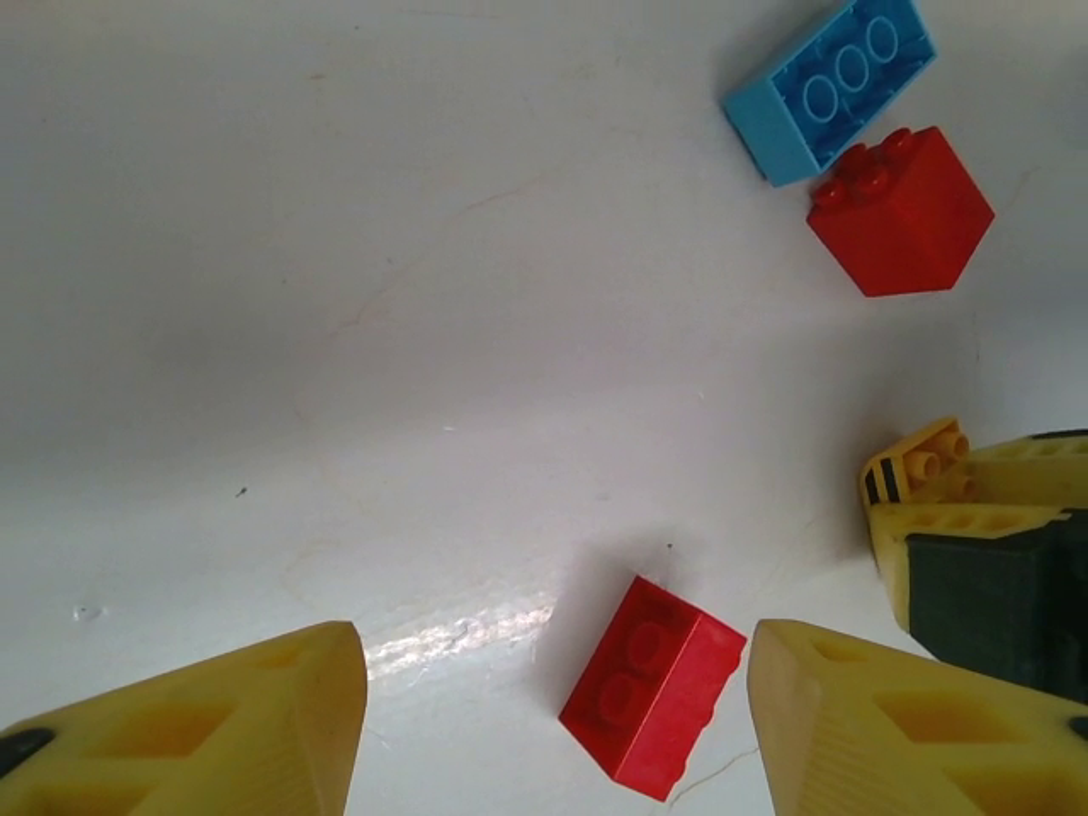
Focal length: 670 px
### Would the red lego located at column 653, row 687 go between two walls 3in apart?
yes

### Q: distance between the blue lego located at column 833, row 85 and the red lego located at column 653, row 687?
6.9in

